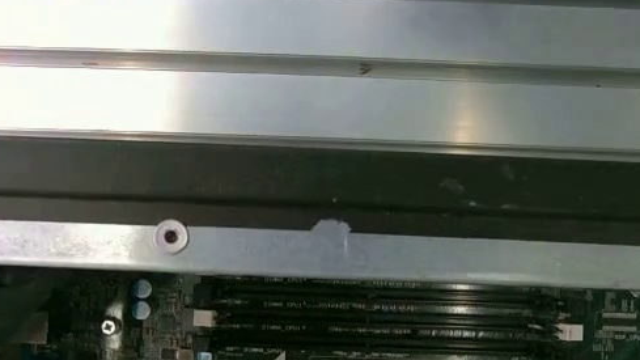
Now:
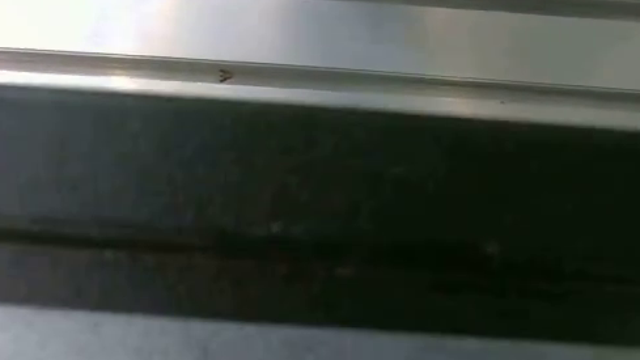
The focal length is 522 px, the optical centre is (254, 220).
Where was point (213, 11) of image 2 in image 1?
[359, 14]
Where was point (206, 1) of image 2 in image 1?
[351, 6]
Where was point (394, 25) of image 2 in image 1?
[510, 22]
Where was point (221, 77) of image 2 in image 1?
[362, 70]
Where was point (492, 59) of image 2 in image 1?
[592, 49]
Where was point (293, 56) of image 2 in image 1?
[427, 52]
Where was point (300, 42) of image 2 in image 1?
[432, 39]
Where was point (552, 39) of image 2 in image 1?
out of view
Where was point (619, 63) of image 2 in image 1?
out of view
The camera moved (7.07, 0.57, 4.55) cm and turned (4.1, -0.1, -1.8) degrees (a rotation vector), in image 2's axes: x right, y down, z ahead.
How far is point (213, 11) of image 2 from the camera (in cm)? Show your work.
Same point in image 1: (359, 14)
Lens distortion: small
Without the rotation = (359, 14) rotated by (-4.1, 0.1, 1.8) degrees = (363, 59)
Shift in x = 363 - 213 = 150 px
Pixels from centre = 363 - 254 = 109 px
Depth = (focal length * move right - pixels from centre * move ahead) / shift = (522 * 7.07 - 109 * 4.55) / 150 = (3690.54 - 495.95) / 150 = 3194.59 / 150 = 21.3 cm
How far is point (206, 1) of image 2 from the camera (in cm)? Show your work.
Same point in image 1: (351, 6)
Lens distortion: small
Without the rotation = (351, 6) rotated by (-4.1, 0.1, 1.8) degrees = (355, 51)
Shift in x = 355 - 206 = 149 px
Pixels from centre = 355 - 254 = 101 px
Depth = (focal length * move right - pixels from centre * move ahead) / shift = (522 * 7.07 - 101 * 4.55) / 149 = (3690.54 - 459.55) / 149 = 3230.99 / 149 = 21.7 cm
